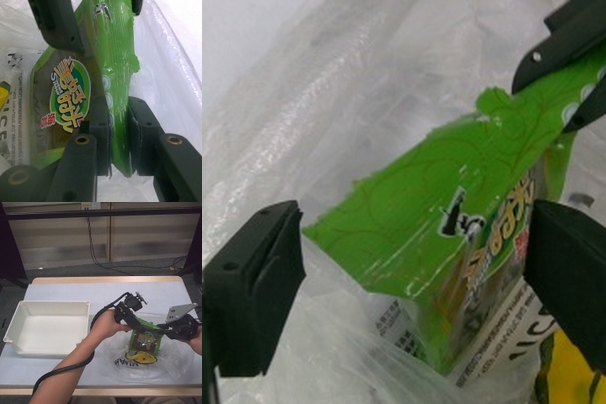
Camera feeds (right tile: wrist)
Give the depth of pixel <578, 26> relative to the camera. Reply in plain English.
The distance from the camera to pixel <578, 26> is 12 cm.

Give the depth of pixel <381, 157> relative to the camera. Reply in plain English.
The distance from the camera to pixel <381, 157> is 22 cm.

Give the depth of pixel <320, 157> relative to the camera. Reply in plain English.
The distance from the camera to pixel <320, 157> is 21 cm.

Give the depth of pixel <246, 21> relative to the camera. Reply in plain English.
The distance from the camera to pixel <246, 21> is 23 cm.

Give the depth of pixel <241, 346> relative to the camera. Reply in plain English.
The distance from the camera to pixel <241, 346> is 7 cm.

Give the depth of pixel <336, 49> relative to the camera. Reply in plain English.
The distance from the camera to pixel <336, 49> is 24 cm.

